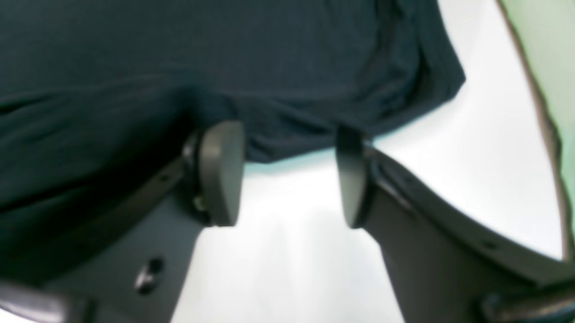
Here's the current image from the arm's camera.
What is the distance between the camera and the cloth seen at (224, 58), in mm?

It's about 189 mm away.

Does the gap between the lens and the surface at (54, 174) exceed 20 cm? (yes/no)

no

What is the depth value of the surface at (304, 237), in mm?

The camera is 164 mm from the surface at (304, 237).

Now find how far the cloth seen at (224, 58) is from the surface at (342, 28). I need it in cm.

My estimate is 10.4 cm.

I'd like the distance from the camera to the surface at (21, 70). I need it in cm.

Somewhere near 16.9 cm.

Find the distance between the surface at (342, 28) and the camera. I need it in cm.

20.9 cm.

